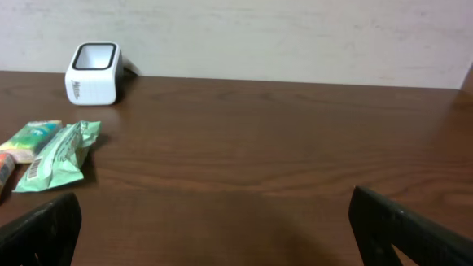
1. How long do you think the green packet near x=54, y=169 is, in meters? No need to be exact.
Roughly 0.11 meters
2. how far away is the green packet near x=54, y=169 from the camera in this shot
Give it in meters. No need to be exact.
Roughly 0.30 meters
